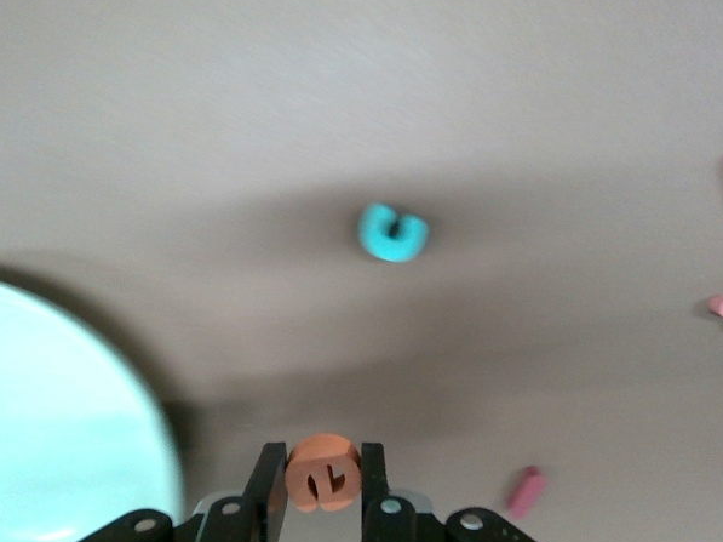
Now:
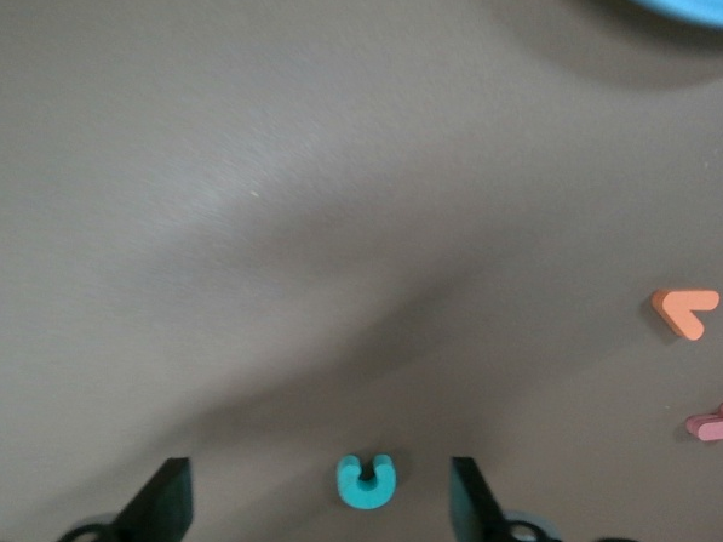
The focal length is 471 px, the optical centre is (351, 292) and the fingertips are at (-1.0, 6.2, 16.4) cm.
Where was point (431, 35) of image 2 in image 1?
out of view
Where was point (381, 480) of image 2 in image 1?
[409, 235]
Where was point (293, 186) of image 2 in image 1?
out of view
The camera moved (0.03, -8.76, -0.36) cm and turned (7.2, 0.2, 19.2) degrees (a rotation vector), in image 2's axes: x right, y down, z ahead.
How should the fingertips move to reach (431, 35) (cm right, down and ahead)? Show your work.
In image 1: out of view, so can't triangulate
Depth by eye ≈ 18.3 cm
Right of the camera = (x − centre x) × depth ÷ focal length = (431 − 351) × 18.3 ÷ 471 = 3.1 cm
Down from the camera = (y − centre y) × depth ÷ focal length = (35 − 292) × 18.3 ÷ 471 = -10.0 cm
From the fingertips = (right, down, depth) − fingertips = (3.1, -10.0, 18.3) − (-1.0, 6.2, 16.4) = (4.1, -16.2, 1.9) cm
Would the fingertips close on that exact spot? no
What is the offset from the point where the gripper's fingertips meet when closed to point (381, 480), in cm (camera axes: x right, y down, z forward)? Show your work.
In image 1: (409, 235)
Lens distortion: small
Without the rotation = (409, 235) rotated by (-7.2, -0.2, -19.2) degrees = (395, 278)
Shift in y = 278 − 480 = -202 px
Pixels from centre = 278 − 292 = -14 px
Depth = (focal length × move down − pixels from centre × move ahead) ÷ shift = (471 × (-8.76) − (-14) × (-0.36)) ÷ (-202) = (-4125.96 − 5.04) ÷ (-202) = -4131 ÷ (-202) = 20.5 cm
Right of the camera = (x − centre x) × depth ÷ focal length = (381 − 351) × 20.5 ÷ 471 = 1.3 cm
Down from the camera = (y − centre y) × depth ÷ focal length = (480 − 292) × 20.5 ÷ 471 = 8.2 cm
From the fingertips = (right, down, depth) − fingertips = (1.3, 8.2, 20.5) − (-1.0, 6.2, 16.4) = (2.3, 2.0, 4.1) cm
Would the fingertips close on that exact spot? no
